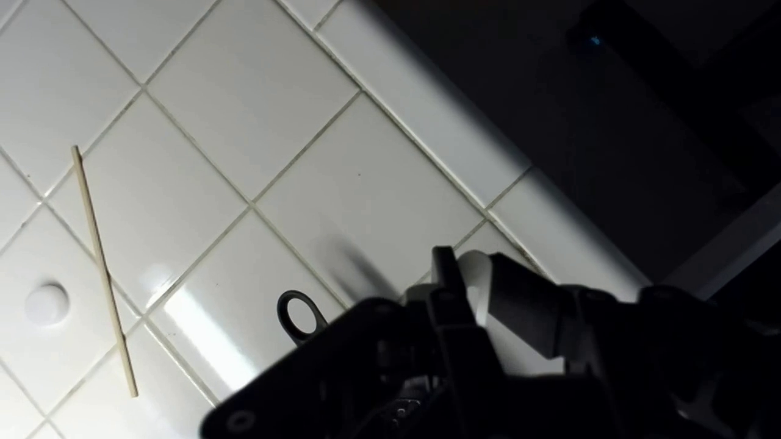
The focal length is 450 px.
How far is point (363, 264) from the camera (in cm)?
28.4
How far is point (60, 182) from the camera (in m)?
0.321
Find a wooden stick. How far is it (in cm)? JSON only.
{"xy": [102, 262], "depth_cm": 31.5}
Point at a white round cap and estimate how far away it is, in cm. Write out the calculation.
Location: (47, 303)
Opposite edges: (39, 287), (55, 324)
Apparent span = sqrt((55 - 39)^2 + (324 - 287)^2) = 40 px
Physical span: about 2.9 cm
Distance = focal length * physical span / apparent span = 450 * 2.9 / 40 = 32.6 cm
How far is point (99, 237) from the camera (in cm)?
31.6
